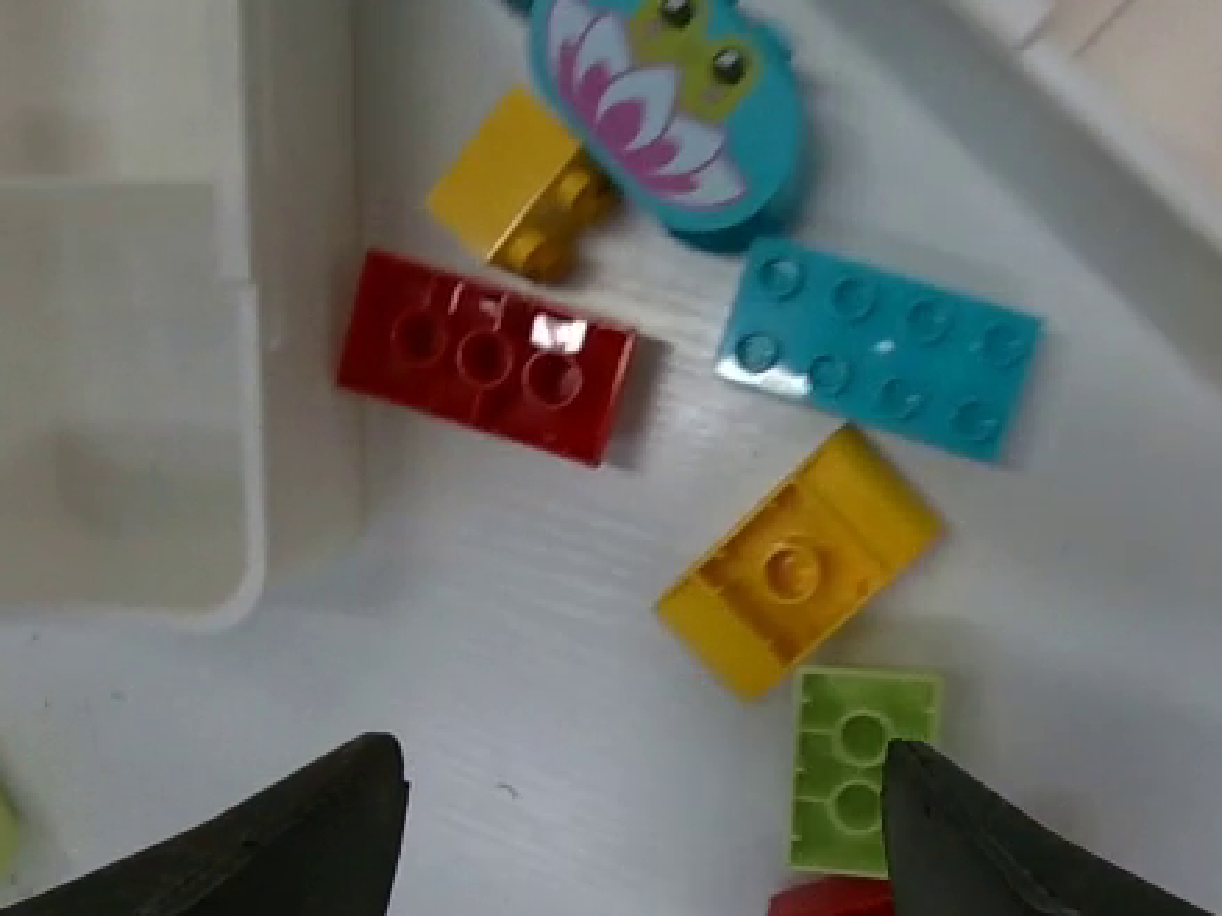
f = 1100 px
I'd like to know the width of the red lego at column 455, row 349. Answer: It measures about 0.030 m.
I'd like to know the width of the cyan lego at column 925, row 363. Answer: It measures about 0.031 m.
Before I go further, how long is the red lego at column 455, row 349? Answer: Approximately 0.062 m.
how big is the cyan lego at column 925, row 363 lengthwise Answer: Looks like 0.062 m.
